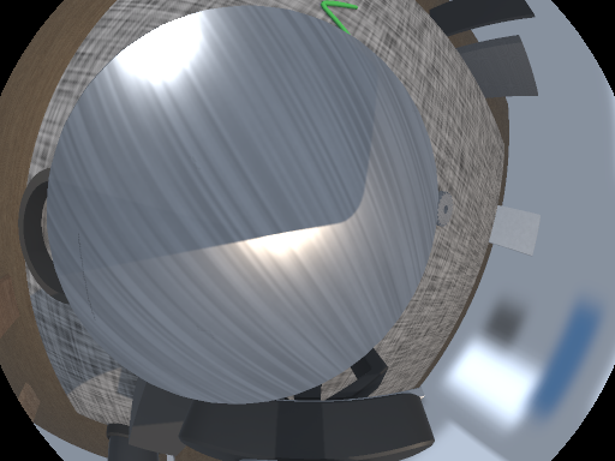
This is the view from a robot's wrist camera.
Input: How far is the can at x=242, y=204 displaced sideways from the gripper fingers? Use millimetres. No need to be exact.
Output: left by 6 millimeters
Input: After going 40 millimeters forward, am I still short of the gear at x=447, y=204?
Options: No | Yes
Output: Yes
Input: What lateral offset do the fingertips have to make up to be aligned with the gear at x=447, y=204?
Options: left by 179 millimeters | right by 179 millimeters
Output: right by 179 millimeters
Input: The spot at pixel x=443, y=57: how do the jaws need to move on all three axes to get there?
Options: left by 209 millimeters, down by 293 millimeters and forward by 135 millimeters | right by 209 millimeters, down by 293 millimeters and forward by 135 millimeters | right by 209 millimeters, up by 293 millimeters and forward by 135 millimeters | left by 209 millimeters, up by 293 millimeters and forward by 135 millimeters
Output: right by 209 millimeters, up by 293 millimeters and forward by 135 millimeters
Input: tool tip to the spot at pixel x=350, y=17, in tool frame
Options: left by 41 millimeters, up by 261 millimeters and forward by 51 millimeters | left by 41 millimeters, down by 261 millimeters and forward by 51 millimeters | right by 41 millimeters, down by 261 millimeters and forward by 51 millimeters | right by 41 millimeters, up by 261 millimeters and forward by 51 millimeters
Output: right by 41 millimeters, up by 261 millimeters and forward by 51 millimeters
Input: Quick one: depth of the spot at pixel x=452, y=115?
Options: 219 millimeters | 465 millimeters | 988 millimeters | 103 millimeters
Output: 219 millimeters
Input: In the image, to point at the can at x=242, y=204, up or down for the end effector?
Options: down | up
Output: up
